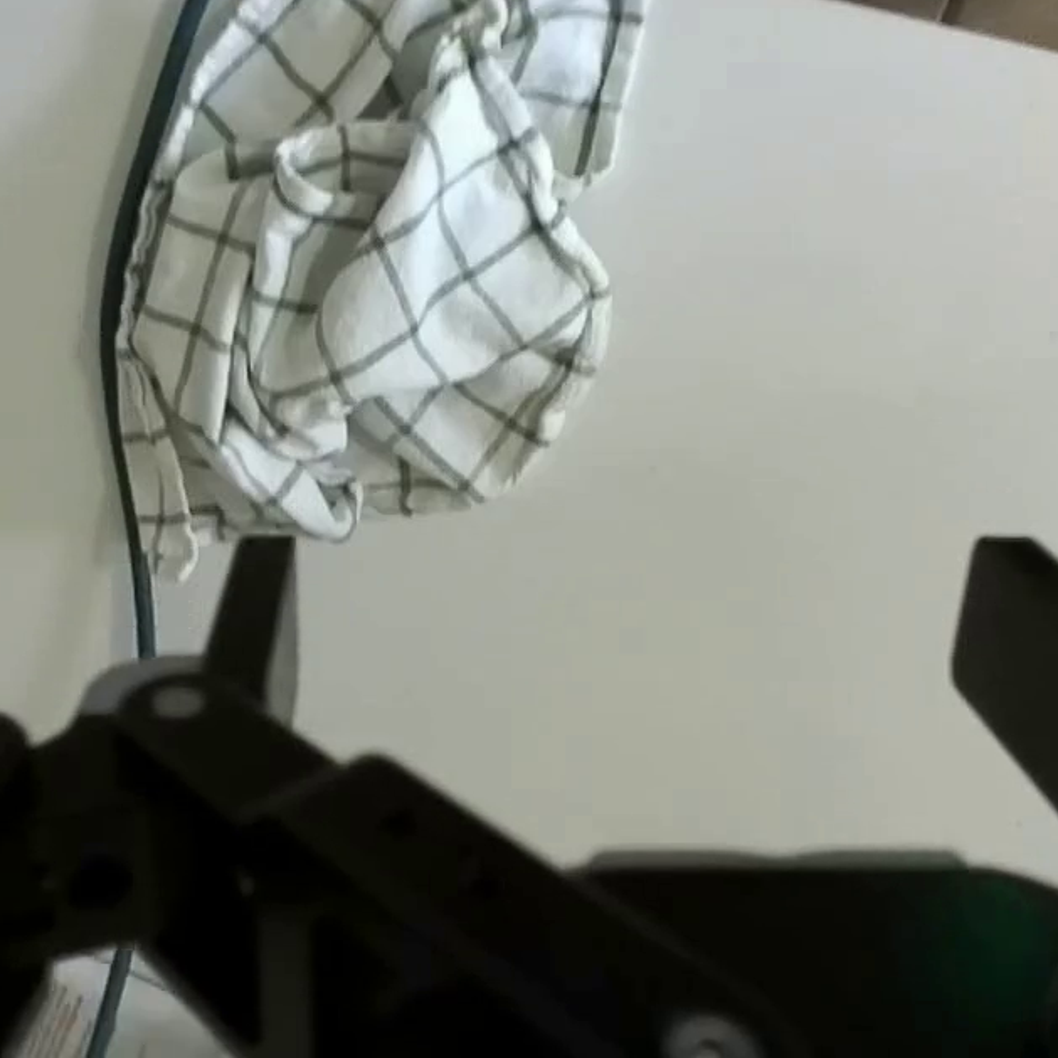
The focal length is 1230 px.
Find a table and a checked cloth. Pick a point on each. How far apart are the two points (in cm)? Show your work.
Table: pixel (983, 350), depth ≈ 50.4 cm
Checked cloth: pixel (394, 251), depth ≈ 46.6 cm
Offset across the image ≈ 24.3 cm
Depth offset = 50.4 − 46.6 = 3.8 cm
Straight-line distance = √(offset across the image² + depth offset²) = √(24.3² + 3.8²) = 24.6 cm
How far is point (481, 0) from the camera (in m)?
0.477
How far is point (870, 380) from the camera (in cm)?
51.6
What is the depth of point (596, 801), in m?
0.602
